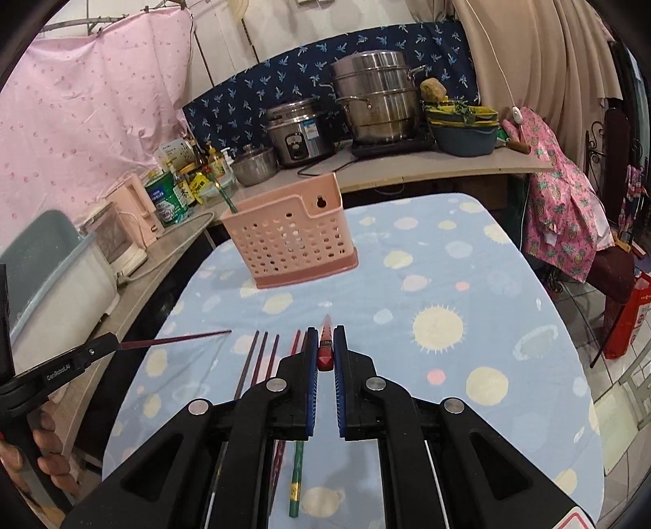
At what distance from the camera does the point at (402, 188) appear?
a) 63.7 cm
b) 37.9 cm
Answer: a)
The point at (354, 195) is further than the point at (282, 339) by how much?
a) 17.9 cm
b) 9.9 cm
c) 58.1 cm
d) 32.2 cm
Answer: d)
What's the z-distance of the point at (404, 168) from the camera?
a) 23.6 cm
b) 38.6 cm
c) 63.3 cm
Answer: c)
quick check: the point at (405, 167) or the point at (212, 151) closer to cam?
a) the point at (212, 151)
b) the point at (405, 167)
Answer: b)
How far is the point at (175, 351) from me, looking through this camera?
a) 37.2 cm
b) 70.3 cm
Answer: a)
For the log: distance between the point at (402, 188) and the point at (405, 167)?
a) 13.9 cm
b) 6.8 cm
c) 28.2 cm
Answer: b)
